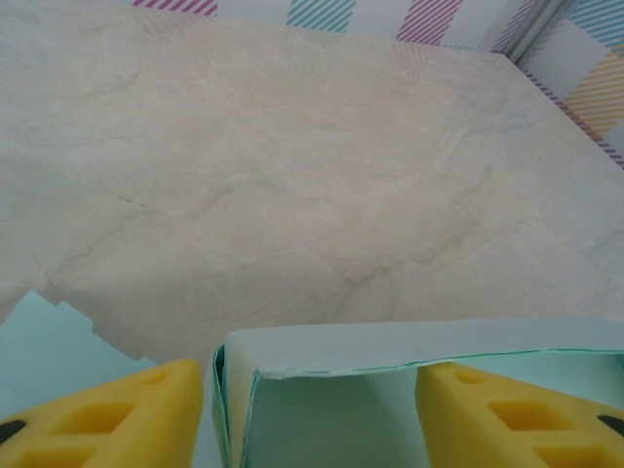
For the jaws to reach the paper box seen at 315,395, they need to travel 0.1 inches to the right, 0.7 inches down and 0.4 inches forward.
